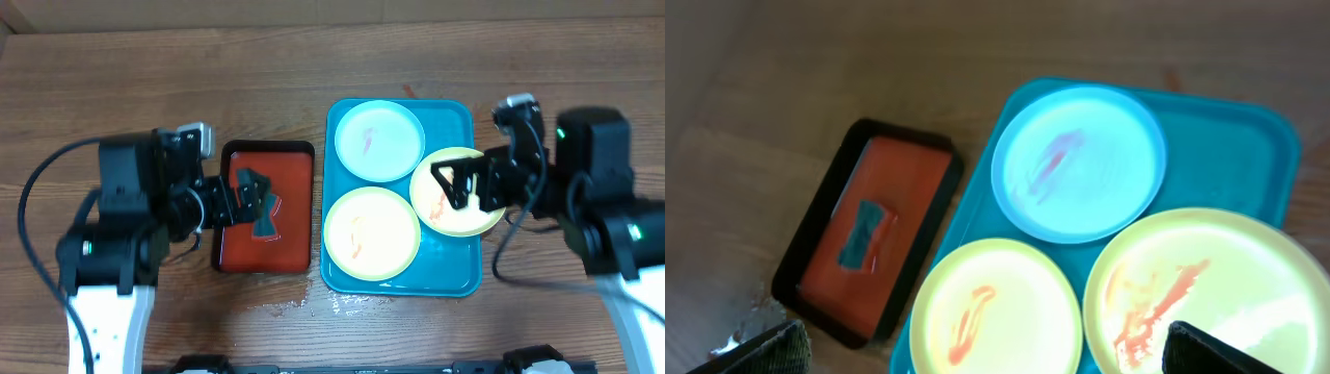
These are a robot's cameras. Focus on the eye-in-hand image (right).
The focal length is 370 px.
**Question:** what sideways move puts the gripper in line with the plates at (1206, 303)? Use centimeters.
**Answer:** right: 19.2 centimeters

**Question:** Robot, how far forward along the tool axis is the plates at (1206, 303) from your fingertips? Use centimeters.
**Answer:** 18.6 centimeters

